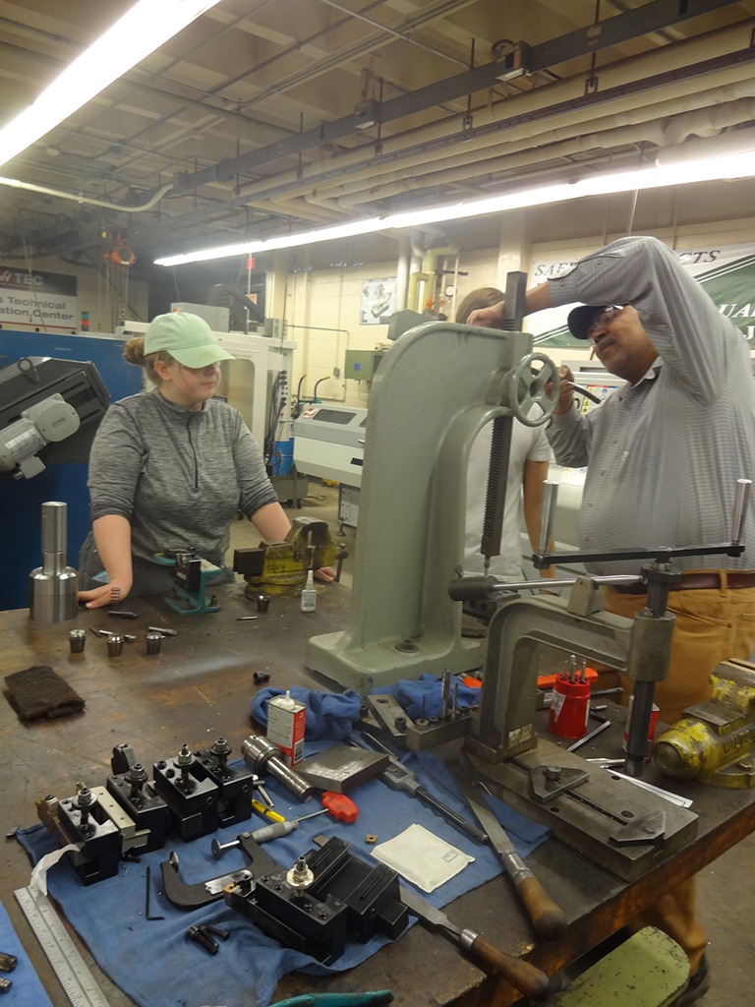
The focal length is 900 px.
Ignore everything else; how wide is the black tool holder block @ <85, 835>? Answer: about 0.07 m
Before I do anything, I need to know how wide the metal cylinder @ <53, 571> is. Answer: about 0.09 m
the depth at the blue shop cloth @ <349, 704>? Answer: about 1.51 m
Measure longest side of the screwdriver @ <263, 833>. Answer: about 0.17 m
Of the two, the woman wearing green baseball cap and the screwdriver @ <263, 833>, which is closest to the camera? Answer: the screwdriver
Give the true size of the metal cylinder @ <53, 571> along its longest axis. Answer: about 0.25 m
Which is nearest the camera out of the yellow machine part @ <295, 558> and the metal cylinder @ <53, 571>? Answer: the metal cylinder
